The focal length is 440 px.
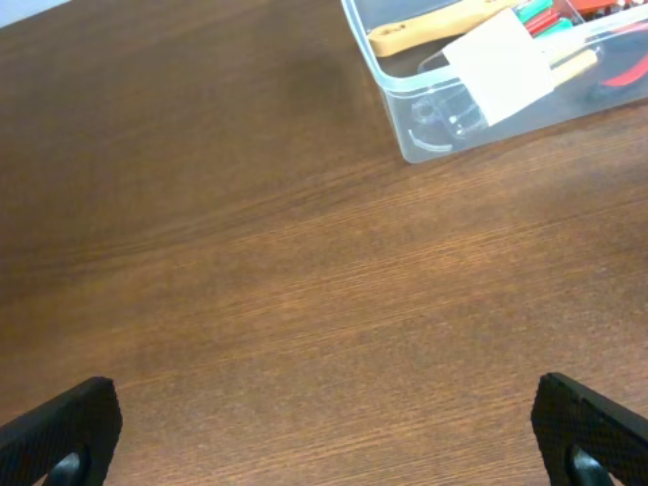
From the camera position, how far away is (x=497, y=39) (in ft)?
1.03

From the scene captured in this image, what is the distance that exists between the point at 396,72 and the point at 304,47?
102mm

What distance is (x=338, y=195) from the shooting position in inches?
13.64

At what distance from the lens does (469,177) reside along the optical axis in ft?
1.06

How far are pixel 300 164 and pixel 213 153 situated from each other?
0.09 meters

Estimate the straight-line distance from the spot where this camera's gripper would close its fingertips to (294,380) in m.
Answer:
0.21

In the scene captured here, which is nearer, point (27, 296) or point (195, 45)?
point (27, 296)

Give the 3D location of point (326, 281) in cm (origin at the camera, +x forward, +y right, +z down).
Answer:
(31.8, 0.2, 2.8)

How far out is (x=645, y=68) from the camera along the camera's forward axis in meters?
0.29

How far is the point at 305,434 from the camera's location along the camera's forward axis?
27.9 centimetres

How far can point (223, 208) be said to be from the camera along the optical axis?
1.212 feet

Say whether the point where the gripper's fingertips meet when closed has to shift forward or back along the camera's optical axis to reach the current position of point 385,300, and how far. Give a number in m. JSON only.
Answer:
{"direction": "forward", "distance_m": 0.206}

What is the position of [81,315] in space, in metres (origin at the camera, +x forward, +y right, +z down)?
(0.362, -0.200, 0.059)

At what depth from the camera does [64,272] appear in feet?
1.26

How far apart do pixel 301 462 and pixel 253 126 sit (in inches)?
11.02

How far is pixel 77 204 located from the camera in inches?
16.43

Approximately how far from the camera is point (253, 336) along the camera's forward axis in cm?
31.5

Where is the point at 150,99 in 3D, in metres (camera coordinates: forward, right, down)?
(0.454, -0.179, -0.149)

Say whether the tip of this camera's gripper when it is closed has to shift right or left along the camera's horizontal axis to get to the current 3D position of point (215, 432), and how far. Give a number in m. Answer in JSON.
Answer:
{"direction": "left", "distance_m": 0.073}

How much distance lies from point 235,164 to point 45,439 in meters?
0.33

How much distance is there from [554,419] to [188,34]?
1.698 ft

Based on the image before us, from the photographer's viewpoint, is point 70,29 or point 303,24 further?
point 70,29

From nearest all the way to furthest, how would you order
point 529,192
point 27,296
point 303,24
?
point 529,192
point 27,296
point 303,24

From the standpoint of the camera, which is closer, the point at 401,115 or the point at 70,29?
the point at 401,115

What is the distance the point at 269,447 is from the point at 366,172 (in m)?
0.21

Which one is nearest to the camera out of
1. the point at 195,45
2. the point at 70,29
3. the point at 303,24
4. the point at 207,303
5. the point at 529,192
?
the point at 529,192

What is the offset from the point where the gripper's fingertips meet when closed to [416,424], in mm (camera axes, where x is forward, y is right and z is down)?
(169, 56, 76)
